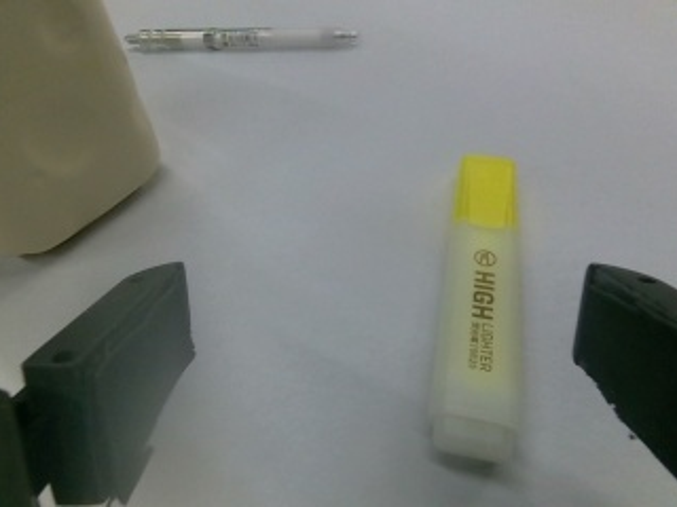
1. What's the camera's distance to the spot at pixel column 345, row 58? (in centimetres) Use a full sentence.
The distance between the lens and the spot at pixel column 345, row 58 is 27.2 centimeters.
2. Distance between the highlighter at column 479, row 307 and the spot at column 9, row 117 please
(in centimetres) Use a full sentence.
The direct distance between the highlighter at column 479, row 307 and the spot at column 9, row 117 works out to 15.9 centimeters.
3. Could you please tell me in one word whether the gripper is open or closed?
Open
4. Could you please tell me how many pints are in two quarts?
Four pints
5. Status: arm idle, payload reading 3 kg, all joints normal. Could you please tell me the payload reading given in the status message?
The payload reading is 3 kg.
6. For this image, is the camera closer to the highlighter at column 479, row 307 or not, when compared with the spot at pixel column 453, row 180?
yes
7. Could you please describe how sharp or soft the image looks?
Slightly soft and grainy
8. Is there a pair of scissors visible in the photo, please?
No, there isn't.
